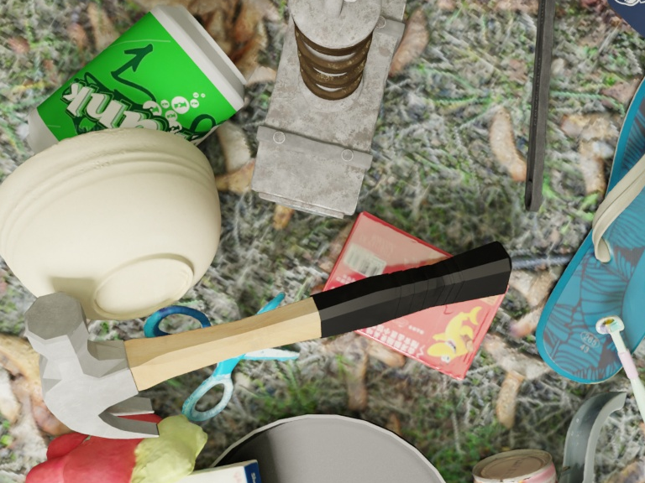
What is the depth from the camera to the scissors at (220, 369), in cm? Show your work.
Opposite edges: (180, 411), (298, 355)
Physical size across the line of sight: about 9.7 cm
Size in the image = sqrt((298 - 180)^2 + (411 - 355)^2) = 131 px
Focal length: about 770 px
Distance from the camera = focal length * physical size / size in the image = 770 * 9.7 / 131 = 57.0 cm
